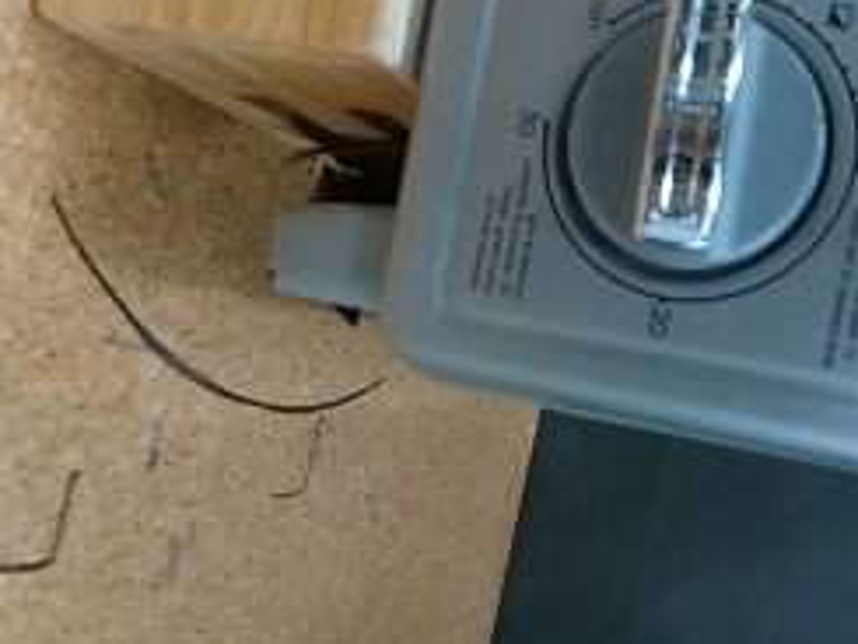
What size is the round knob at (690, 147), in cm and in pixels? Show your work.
Real size ≈ 3.5 cm
Endpoints: (597, 230), (796, 53)
Size in pixels = √((796 - 597)² + (230 - 53)²) = 266 px
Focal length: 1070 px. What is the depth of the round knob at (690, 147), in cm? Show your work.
Depth = focal length · real size / size in pixels = 1070 · 3.5 / 266 = 14.1 cm
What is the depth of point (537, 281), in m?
0.156
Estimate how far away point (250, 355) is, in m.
0.268
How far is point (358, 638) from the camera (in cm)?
37.0
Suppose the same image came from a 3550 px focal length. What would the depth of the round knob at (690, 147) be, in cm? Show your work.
Depth = focal length · real size / size in pixels = 3550 · 3.5 / 266 = 46.7 cm
